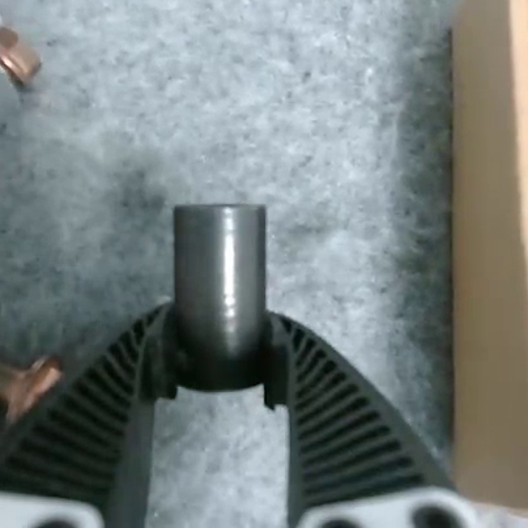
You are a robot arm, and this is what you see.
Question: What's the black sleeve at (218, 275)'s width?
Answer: ~1.8 cm.

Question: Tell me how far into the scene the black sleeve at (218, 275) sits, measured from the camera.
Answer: ~11.3 cm.

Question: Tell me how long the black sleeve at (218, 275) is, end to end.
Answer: ~3.6 cm.

